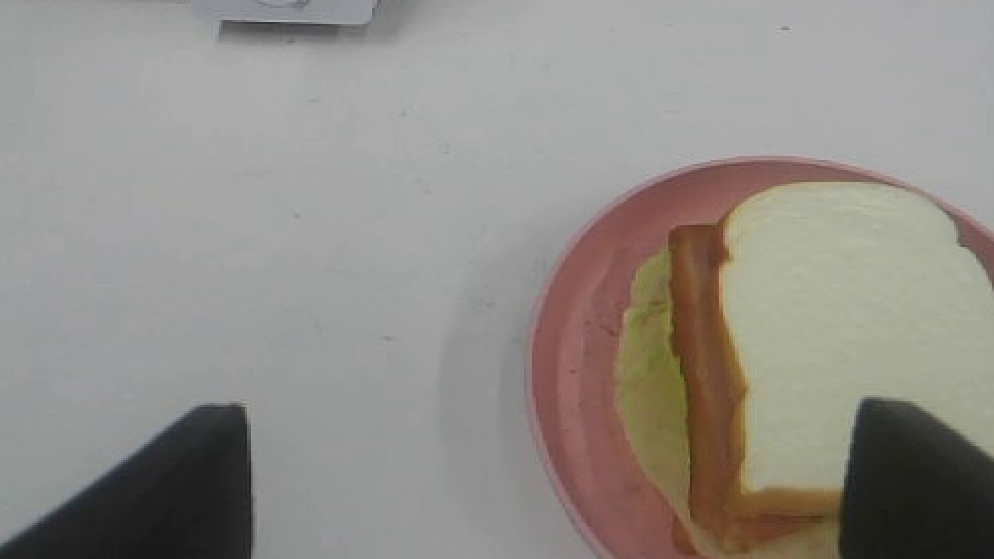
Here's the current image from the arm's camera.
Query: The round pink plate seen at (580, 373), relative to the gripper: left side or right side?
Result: right
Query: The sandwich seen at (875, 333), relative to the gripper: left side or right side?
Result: right
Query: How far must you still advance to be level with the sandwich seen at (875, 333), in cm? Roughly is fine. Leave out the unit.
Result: 20
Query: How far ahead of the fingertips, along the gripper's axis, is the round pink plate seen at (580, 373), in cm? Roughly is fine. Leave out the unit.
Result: 23
